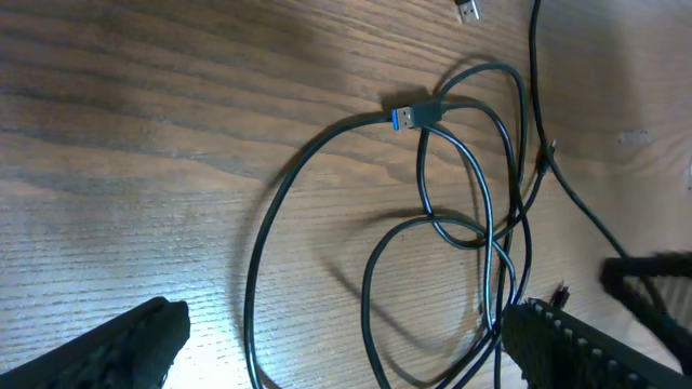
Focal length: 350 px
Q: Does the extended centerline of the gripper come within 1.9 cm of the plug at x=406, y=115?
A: No.
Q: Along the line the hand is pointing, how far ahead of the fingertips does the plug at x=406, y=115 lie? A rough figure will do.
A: 15 cm.
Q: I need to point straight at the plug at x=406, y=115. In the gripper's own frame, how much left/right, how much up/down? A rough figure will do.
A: Right by 4 cm, up by 2 cm.
